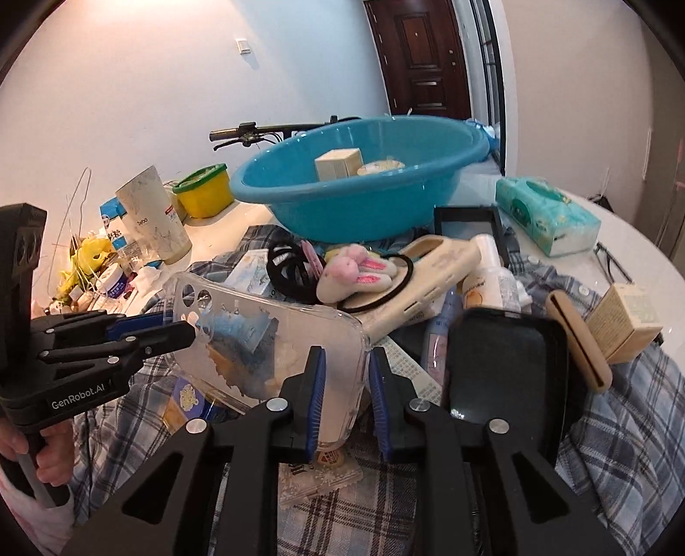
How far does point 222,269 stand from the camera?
1.010 ft

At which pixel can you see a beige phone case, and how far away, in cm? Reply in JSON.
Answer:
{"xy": [435, 265], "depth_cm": 14.7}

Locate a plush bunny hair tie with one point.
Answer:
(357,274)

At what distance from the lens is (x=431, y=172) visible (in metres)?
0.192

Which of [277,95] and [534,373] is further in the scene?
[277,95]

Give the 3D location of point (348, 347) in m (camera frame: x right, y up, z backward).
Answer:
(0.003, -0.033, -0.122)

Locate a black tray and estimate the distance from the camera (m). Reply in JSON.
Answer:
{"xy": [504, 365], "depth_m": 0.102}

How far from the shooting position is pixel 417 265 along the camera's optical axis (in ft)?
0.514

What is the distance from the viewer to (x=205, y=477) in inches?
1.83

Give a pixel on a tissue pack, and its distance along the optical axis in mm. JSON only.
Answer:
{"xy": [547, 218], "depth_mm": 203}

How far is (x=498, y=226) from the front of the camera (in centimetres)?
21.9

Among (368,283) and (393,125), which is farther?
(393,125)

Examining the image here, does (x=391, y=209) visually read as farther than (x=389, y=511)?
Yes

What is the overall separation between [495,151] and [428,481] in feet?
8.934

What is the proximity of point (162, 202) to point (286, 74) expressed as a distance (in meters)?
1.379

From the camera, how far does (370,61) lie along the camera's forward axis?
7.990ft

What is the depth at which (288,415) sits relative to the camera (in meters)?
0.070

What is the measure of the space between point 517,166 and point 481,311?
1430 millimetres

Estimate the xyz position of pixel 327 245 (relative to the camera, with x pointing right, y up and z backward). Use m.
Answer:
(-0.017, 0.037, -0.301)

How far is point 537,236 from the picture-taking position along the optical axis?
225 mm

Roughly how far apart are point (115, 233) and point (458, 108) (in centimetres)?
397.1
